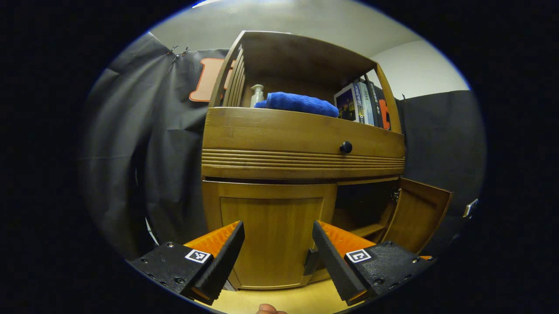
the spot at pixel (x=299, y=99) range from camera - 272 mm
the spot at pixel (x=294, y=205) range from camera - 259 mm
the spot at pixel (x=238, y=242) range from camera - 114 mm
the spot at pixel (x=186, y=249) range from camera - 62 mm
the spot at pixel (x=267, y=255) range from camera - 256 mm
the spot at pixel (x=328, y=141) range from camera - 255 mm
